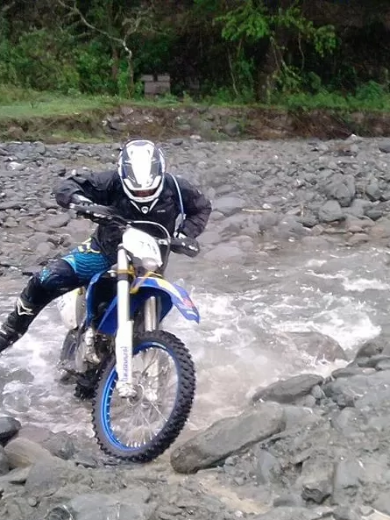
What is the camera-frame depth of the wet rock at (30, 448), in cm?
490.2
